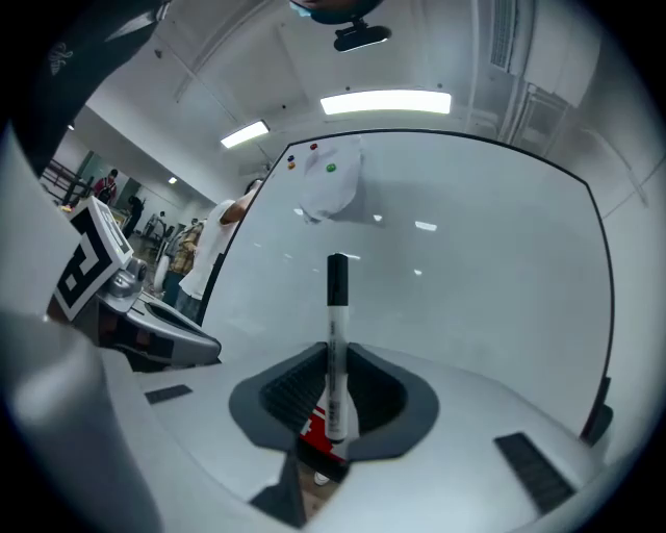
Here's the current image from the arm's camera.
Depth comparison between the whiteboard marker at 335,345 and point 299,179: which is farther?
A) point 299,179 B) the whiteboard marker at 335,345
A) point 299,179

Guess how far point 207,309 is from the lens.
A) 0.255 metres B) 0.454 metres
B) 0.454 metres

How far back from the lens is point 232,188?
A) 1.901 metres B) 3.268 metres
B) 3.268 metres

